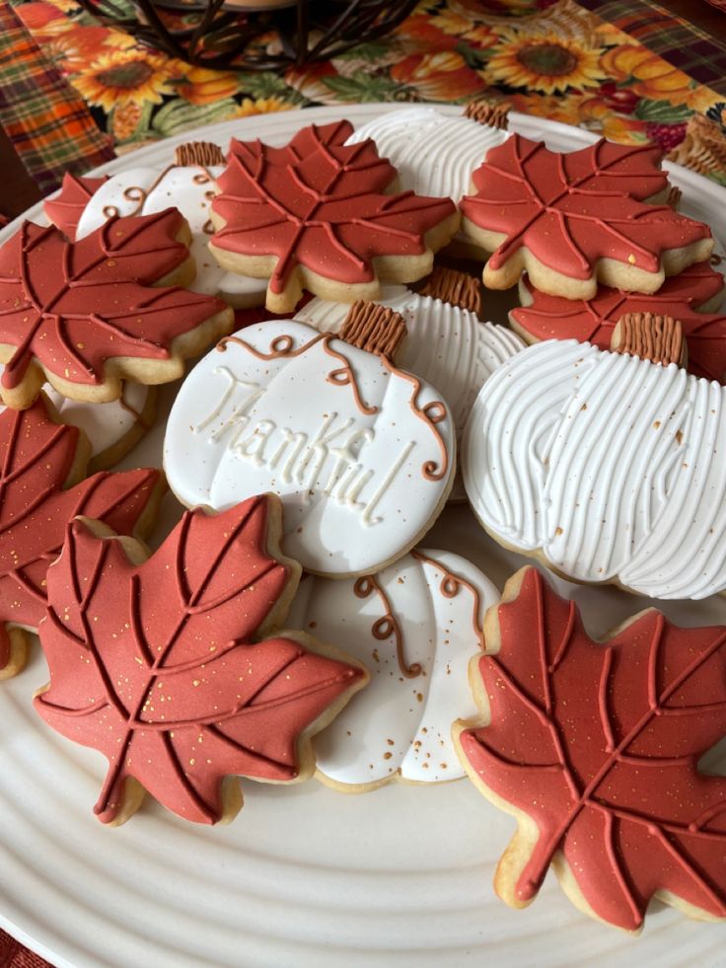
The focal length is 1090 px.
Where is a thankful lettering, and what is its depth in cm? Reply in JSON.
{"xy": [304, 449], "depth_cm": 32.1}
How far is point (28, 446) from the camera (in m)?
0.34
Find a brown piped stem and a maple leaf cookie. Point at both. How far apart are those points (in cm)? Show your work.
Brown piped stem: pixel (650, 337), depth ≈ 33.4 cm
Maple leaf cookie: pixel (185, 662), depth ≈ 29.1 cm
Offset in the image plane ≈ 16.4 cm
Depth offset = 33.4 − 29.1 = 4.3 cm
Straight-line distance = √(offset in the image plane² + depth offset²) = √(16.4² + 4.3²) = 17.0 cm
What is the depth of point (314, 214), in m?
0.36
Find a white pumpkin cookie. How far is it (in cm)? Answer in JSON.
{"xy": [318, 438], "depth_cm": 32.2}
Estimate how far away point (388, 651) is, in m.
0.31
